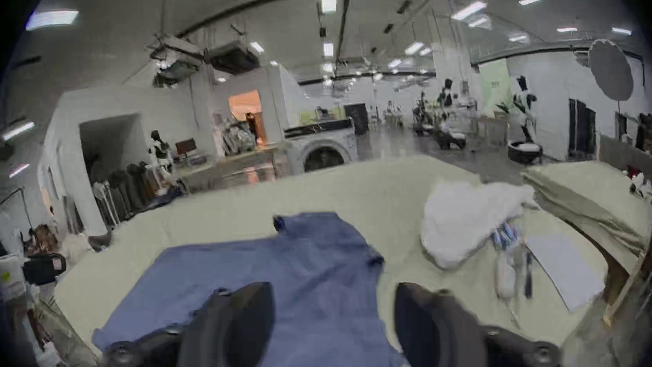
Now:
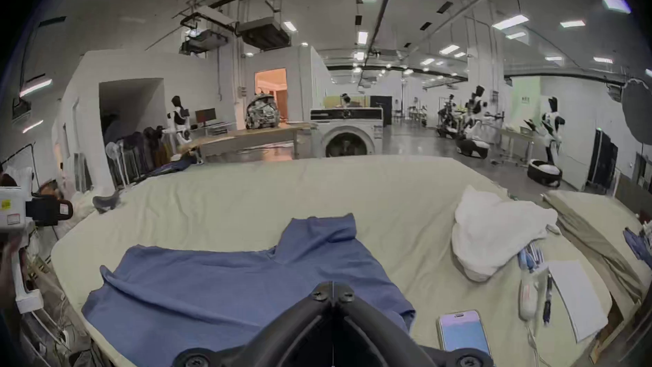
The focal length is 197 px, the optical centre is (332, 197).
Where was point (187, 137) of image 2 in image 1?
[170, 170]
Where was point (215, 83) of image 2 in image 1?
[191, 113]
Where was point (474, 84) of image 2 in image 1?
[443, 77]
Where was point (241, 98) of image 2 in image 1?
[218, 125]
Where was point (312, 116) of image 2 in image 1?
[286, 135]
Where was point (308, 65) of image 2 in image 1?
[278, 84]
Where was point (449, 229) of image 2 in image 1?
[418, 223]
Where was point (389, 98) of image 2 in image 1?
[363, 105]
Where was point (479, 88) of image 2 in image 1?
[447, 81]
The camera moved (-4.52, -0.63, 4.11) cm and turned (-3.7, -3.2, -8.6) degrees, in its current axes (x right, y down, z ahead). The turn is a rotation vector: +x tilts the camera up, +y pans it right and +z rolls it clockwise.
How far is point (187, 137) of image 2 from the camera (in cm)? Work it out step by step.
In image 1: (170, 170)
Lens distortion: too large to triangulate
Depth ~ 318.4 cm
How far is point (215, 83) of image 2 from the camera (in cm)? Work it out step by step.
In image 1: (191, 113)
Lens distortion: too large to triangulate
Depth ~ 497.7 cm
